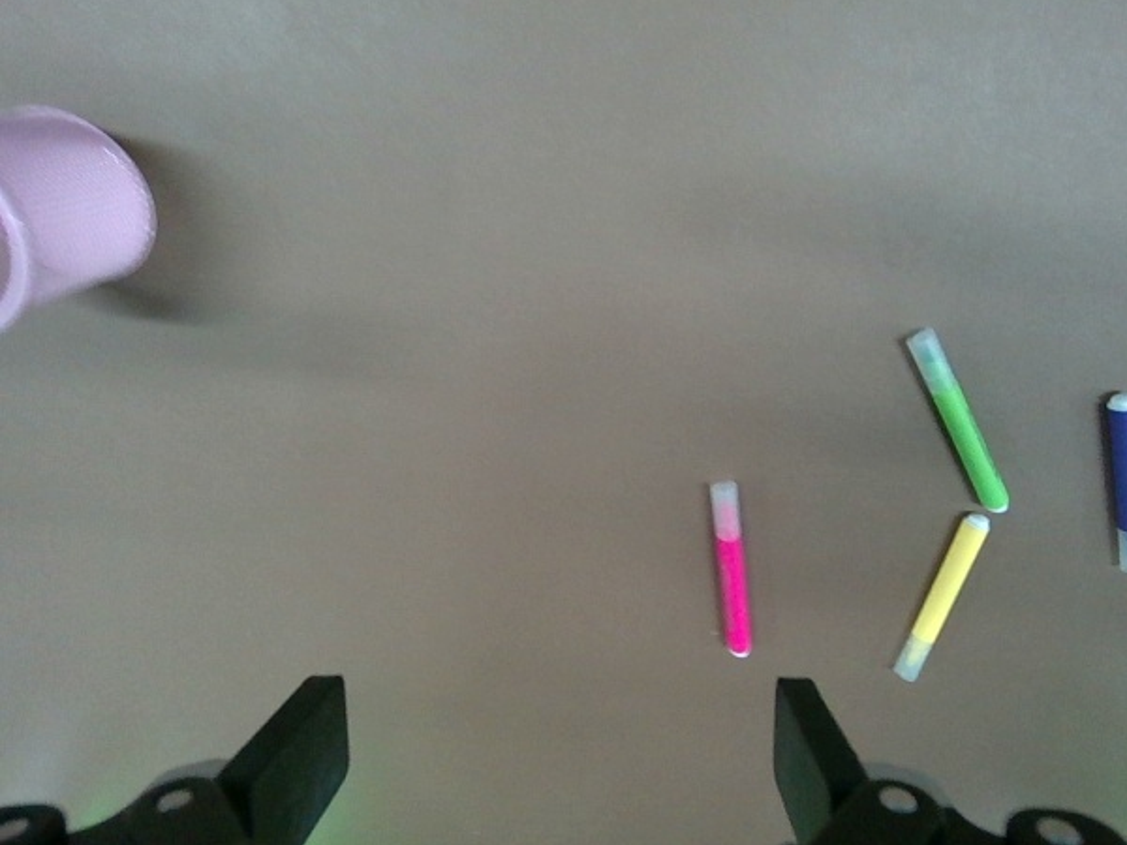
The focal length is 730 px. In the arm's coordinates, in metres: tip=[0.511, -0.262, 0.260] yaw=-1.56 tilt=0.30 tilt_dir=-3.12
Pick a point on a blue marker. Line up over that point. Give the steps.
Blue marker: pixel (1124, 406)
Spot straight below the gripper: (585, 376)
Gap right in the image ≈ 0.308 m
Gap up in the image ≈ -0.022 m
Image right, in the arm's axes = (cos(yaw), sin(yaw)) = (cos(-1.56), sin(-1.56)) = (0.011, -1.000)
Image up, in the arm's axes = (-sin(yaw), cos(yaw)) = (1.000, 0.011)
Move = gap right * image right + gap up * image up = 0.308 * (0.011, -1.000) + (-0.022) * (1.000, 0.011) = (-0.019, -0.308) m
Goal = tip + move = (0.511, -0.262) + (-0.019, -0.308) = (0.492, -0.570) m
Distance to move = sqrt((-0.019)^2 + (-0.308)^2) = 0.309 m
Lined up before the move (within 0.02 m)? 0.309 >= 0.02, so no
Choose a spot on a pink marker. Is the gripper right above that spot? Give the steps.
Pink marker: pixel (724, 494)
Spot straight below the gripper: (585, 376)
Gap right in the image ≈ 0.081 m
Gap up in the image ≈ -0.076 m
Image right, in the arm's axes = (cos(yaw), sin(yaw)) = (cos(-1.56), sin(-1.56)) = (0.011, -1.000)
Image up, in the arm's axes = (-sin(yaw), cos(yaw)) = (1.000, 0.011)
Move = gap right * image right + gap up * image up = 0.081 * (0.011, -1.000) + (-0.076) * (1.000, 0.011) = (-0.075, -0.082) m
Goal = tip + move = (0.511, -0.262) + (-0.075, -0.082) = (0.436, -0.344) m
Distance to move = sqrt((-0.075)^2 + (-0.082)^2) = 0.111 m
Lined up (within 0.02 m)? 0.111 >= 0.02, so no
